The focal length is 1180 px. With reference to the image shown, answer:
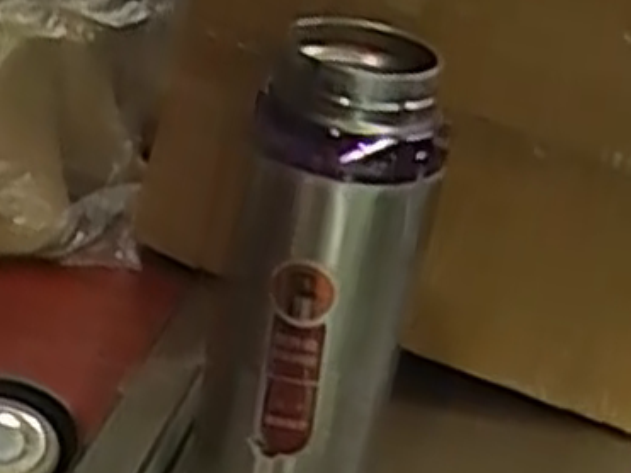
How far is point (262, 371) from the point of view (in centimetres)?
46.3

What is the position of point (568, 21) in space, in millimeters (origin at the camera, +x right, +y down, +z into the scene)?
(121, -103, 568)

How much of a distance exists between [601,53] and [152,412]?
11.24 inches

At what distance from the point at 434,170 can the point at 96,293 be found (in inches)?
10.89

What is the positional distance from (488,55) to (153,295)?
9.16 inches

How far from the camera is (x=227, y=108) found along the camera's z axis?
23.28 inches

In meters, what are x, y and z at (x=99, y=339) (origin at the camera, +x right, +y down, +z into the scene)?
(-0.113, 0.054, 0.612)

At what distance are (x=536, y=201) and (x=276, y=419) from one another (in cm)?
18.8

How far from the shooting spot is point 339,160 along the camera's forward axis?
1.407 feet

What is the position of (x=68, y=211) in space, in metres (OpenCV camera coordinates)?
(-0.139, -0.014, 0.662)

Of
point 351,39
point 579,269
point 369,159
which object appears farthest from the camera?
point 579,269

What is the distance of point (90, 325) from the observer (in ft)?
2.04

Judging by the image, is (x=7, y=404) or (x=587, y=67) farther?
(x=587, y=67)

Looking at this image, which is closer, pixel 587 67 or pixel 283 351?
pixel 283 351

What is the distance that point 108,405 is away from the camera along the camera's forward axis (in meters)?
0.56

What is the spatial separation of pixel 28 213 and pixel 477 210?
0.788ft

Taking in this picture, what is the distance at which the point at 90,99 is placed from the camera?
0.68 m

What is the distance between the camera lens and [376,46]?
0.46 m

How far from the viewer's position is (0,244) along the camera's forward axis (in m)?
0.64

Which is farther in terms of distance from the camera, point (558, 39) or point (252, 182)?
point (558, 39)

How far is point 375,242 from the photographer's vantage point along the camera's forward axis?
46.0cm

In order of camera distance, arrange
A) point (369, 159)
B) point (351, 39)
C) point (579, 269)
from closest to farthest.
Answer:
1. point (369, 159)
2. point (351, 39)
3. point (579, 269)

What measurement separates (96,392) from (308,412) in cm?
14.6
